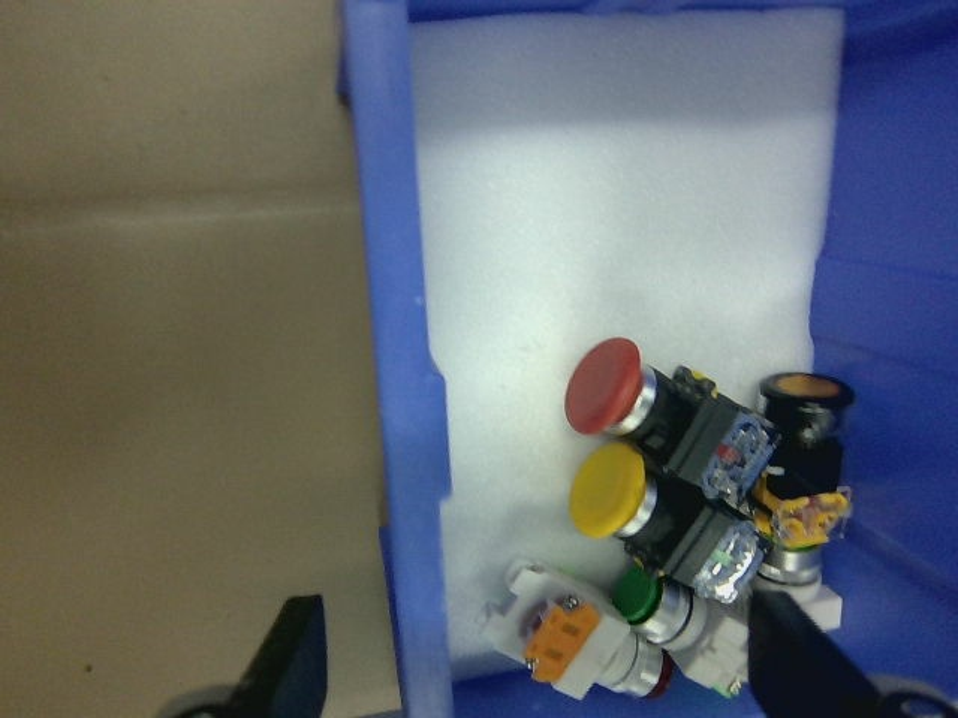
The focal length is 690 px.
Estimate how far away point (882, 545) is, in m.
0.263
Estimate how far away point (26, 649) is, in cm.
28.2
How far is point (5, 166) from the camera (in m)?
0.238
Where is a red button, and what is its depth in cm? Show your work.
Position in the image: (603, 389)
Endpoints: (603, 343), (603, 430)
Size in the image = 430 - 343 = 87 px
Physical size ≈ 3.4 cm
Depth = focal length · physical size / size in the image = 690 · 3.4 / 87 = 27.0 cm
